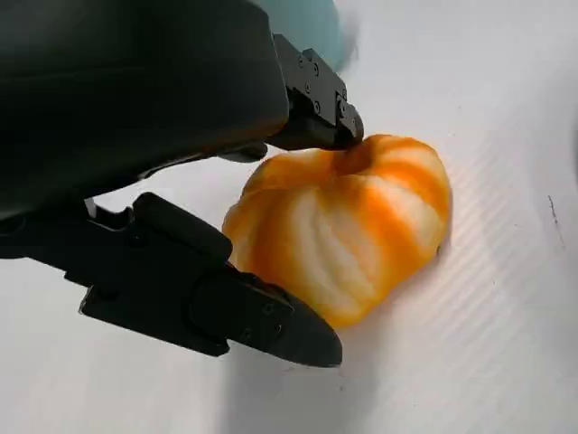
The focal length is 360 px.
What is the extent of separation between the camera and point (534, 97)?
0.561 feet

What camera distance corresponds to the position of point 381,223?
0.124 m

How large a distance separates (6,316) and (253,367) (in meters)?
0.273

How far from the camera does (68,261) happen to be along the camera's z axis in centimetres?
7.4

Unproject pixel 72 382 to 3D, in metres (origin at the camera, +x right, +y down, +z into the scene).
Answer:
(-0.141, 0.106, 0.225)

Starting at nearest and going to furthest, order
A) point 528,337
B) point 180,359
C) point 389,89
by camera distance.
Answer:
point 528,337, point 180,359, point 389,89

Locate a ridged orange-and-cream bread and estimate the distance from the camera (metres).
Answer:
[348,231], 0.124 metres

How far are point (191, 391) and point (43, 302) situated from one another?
0.194 metres

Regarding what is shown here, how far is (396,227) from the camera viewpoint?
125 millimetres

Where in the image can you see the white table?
[489,361]

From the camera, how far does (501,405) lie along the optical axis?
11.7cm

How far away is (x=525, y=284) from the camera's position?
132mm

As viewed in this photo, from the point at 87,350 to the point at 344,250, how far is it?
0.205 m

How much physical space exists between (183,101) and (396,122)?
0.165 metres

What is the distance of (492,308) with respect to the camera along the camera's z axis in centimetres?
13.3

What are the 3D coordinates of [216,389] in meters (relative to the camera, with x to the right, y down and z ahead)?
(-0.038, 0.084, 0.173)

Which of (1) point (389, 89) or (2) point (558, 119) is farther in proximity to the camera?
(1) point (389, 89)

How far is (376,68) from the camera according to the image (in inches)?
9.42

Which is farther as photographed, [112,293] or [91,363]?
[91,363]
